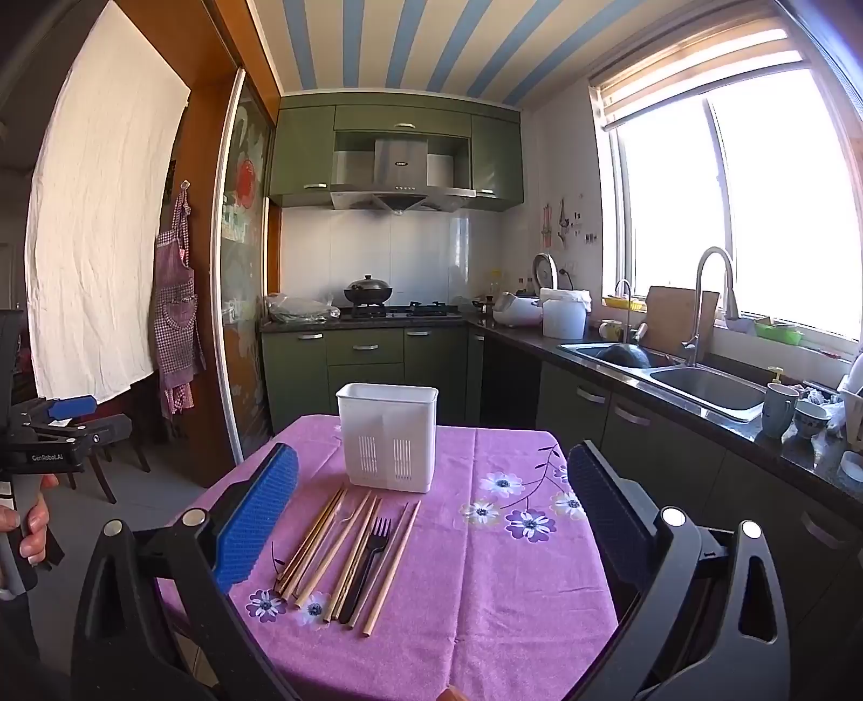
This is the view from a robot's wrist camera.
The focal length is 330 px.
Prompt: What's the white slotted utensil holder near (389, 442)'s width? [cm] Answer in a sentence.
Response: The white slotted utensil holder near (389, 442) is approximately 14.0 centimeters in width.

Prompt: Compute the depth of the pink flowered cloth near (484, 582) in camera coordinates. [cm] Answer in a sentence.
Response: In camera coordinates, the pink flowered cloth near (484, 582) has a depth of 30.9 centimeters.

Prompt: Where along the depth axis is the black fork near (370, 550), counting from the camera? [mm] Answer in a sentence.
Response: The black fork near (370, 550) has a depth from the camera of 357 millimeters.

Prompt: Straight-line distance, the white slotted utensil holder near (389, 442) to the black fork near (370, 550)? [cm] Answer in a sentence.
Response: A straight line from the white slotted utensil holder near (389, 442) to the black fork near (370, 550) would be 16.0 centimeters long.

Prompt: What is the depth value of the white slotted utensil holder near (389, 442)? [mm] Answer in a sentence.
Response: Measured from the camera, the white slotted utensil holder near (389, 442) is 468 millimeters away.

